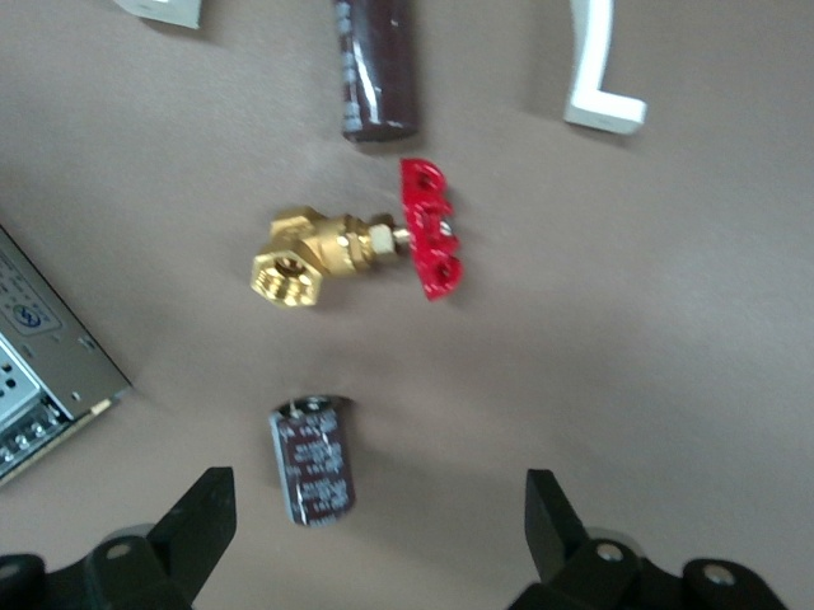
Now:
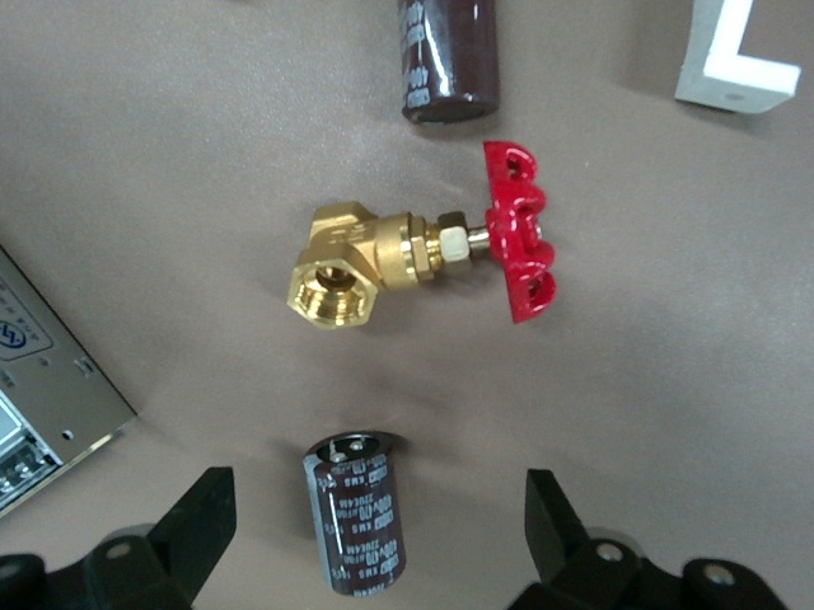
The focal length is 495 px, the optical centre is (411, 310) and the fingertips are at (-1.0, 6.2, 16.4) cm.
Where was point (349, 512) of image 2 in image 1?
[304, 456]
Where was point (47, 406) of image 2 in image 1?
[59, 373]
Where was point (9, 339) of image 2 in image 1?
[27, 320]
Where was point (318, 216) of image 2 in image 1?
[277, 218]
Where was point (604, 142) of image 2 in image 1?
[510, 156]
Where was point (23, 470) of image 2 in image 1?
[37, 430]
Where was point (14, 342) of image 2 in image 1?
[31, 322]
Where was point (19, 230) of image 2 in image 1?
[32, 232]
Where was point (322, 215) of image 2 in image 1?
[280, 217]
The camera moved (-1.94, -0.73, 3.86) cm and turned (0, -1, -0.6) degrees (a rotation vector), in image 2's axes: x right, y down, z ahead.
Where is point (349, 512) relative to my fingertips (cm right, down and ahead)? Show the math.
In image 1: (304, 456)
Lens distortion: small
Without the rotation = (304, 456) rotated by (0, 1, 0.6) degrees = (311, 454)
Parallax in y = 454 - 512 = -58 px
Pixels from centre = 454 - 310 = 144 px
Depth = (focal length * move down - pixels from centre * move ahead) / parallax = (495 * (-0.73) - 144 * 3.86) / (-58) = (-361.35 - 555.84) / (-58) = -917.19 / (-58) = 15.8 cm
Right of the camera = (x - centre x) * depth / focal length = (349 - 411) * 15.8 / 495 = -2.0 cm
Down from the camera = (y - centre y) * depth / focal length = (512 - 310) * 15.8 / 495 = 6.4 cm
From the fingertips = (right, down, depth) - fingertips = (-2.0, 6.4, 15.8) - (-1.0, 6.2, 16.4) = (-1.0, 0.2, -0.6) cm
If I closed now, would that point be between the fingertips? yes
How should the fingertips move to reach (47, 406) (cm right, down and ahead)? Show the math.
In image 1: (59, 373)
Lens distortion: small
Without the rotation = (59, 373) rotated by (0, 1, 0.6) degrees = (71, 369)
Parallax in y = 369 - 406 = -37 px
Pixels from centre = 369 - 310 = 59 px
Depth = (focal length * move down - pixels from centre * move ahead) / parallax = (495 * (-0.73) - 59 * 3.86) / (-37) = (-361.35 - 227.74) / (-37) = -589.09 / (-37) = 15.9 cm
Right of the camera = (x - centre x) * depth / focal length = (47 - 411) * 15.9 / 495 = -11.7 cm
Down from the camera = (y - centre y) * depth / focal length = (406 - 310) * 15.9 / 495 = 3.1 cm
From the fingertips = (right, down, depth) - fingertips = (-11.7, 3.1, 15.9) - (-1.0, 6.2, 16.4) = (-10.7, -3.1, -0.5) cm
If I closed now, would that point be between the fingertips? no
